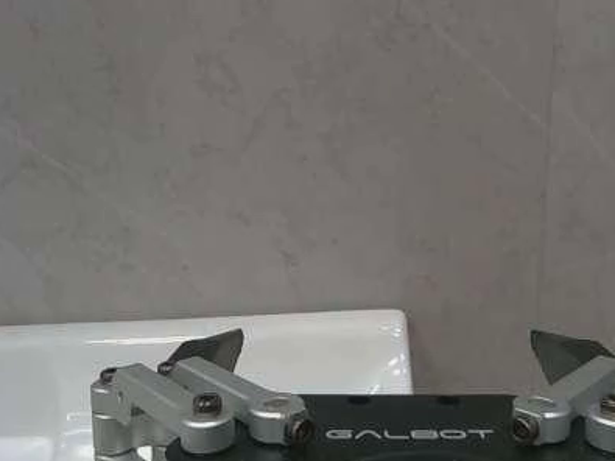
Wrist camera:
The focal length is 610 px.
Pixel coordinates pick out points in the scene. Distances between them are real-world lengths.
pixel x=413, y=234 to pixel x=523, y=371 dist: 133 millimeters
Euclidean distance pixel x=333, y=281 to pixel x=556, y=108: 174 millimeters
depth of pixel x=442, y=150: 357 millimeters
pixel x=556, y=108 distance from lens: 342 millimeters
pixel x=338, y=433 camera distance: 124 millimeters
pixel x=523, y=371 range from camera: 417 millimeters
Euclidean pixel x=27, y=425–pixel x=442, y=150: 320 millimeters
